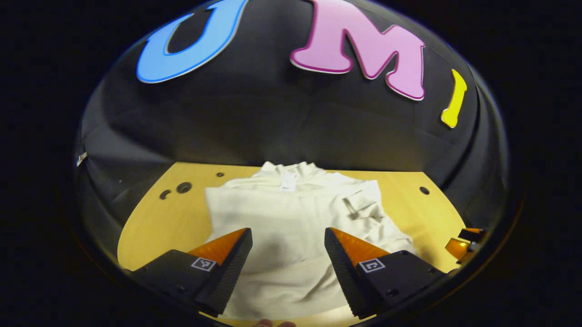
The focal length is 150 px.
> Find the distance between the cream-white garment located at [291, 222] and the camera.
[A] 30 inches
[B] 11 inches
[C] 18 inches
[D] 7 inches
[B]
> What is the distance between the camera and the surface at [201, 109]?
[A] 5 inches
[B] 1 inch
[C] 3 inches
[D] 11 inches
[D]
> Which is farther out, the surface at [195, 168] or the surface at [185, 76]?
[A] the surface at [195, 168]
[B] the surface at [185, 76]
[A]
